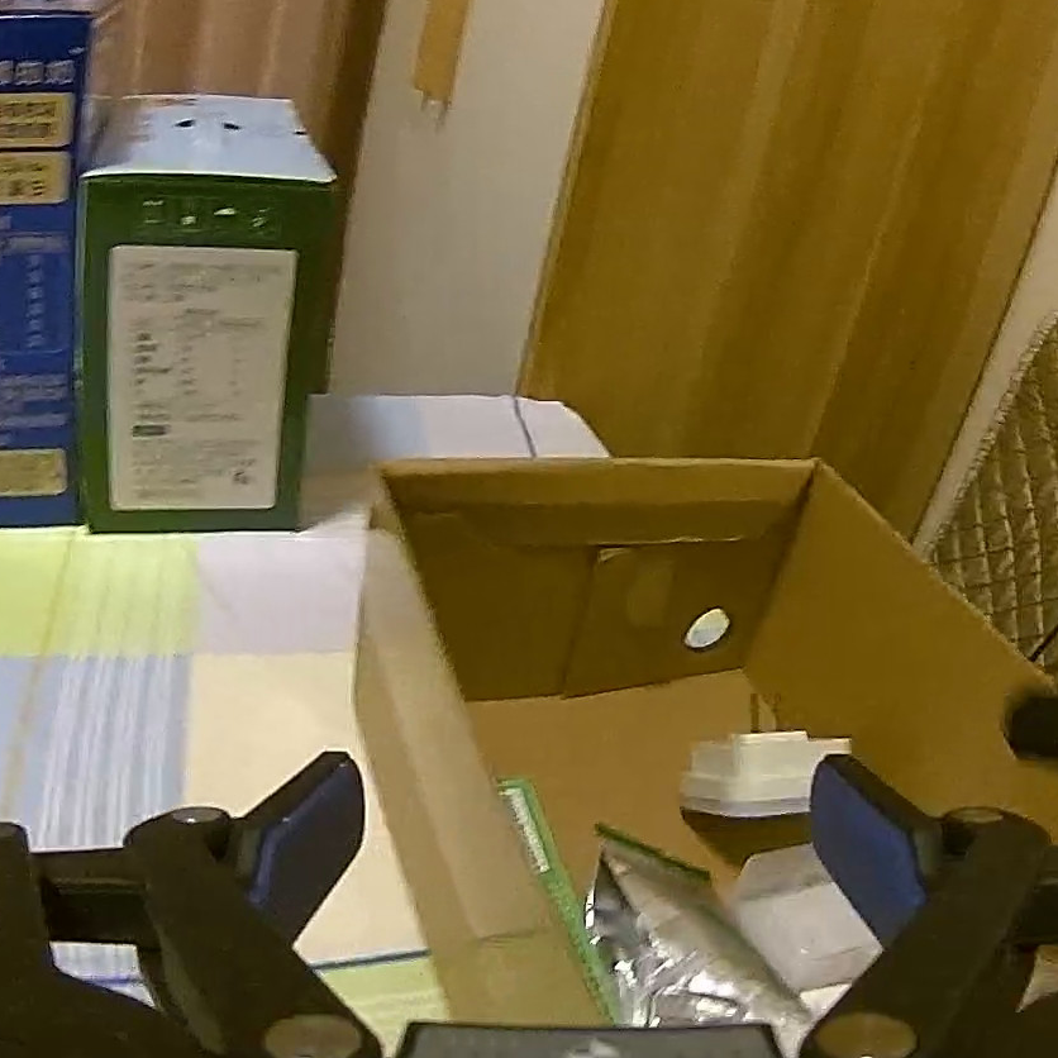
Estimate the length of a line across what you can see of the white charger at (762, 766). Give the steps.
Physical span: about 3.5 cm
Opposite edges: (761, 733), (765, 818)
Apparent span = sqrt((765 - 761)^2 + (818 - 733)^2) = 85 px
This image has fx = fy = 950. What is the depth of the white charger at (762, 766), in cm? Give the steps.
Depth = focal length * physical span / apparent span = 950 * 3.5 / 85 = 39.1 cm
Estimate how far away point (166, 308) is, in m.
0.41
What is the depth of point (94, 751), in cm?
34.5
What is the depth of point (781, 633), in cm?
45.7
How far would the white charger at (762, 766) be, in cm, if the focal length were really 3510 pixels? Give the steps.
Depth = focal length * physical span / apparent span = 3510 * 3.5 / 85 = 144.5 cm
